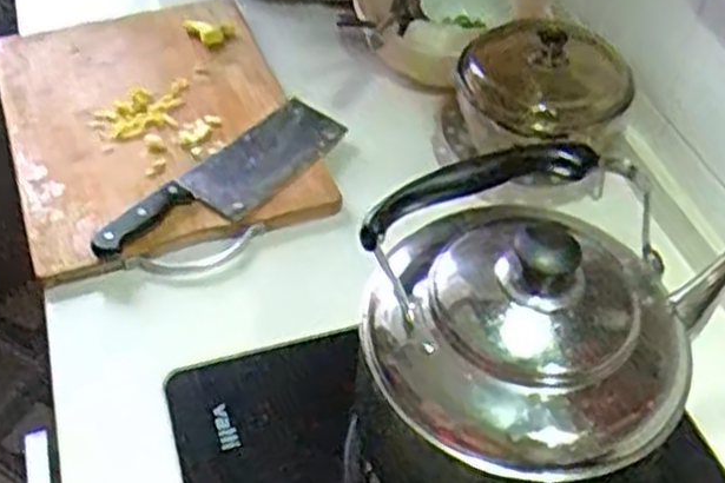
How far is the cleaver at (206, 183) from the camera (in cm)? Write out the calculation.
Edge pixels: (101, 259), (322, 112)
Physical size ~ 26.7 cm
Apparent size = sqrt((322 - 101)**2 + (259 - 112)**2) = 265 px
Focal length ~ 910 px
Distance from the camera = focal length * physical size / apparent size = 910 * 26.7 / 265 = 91.7 cm
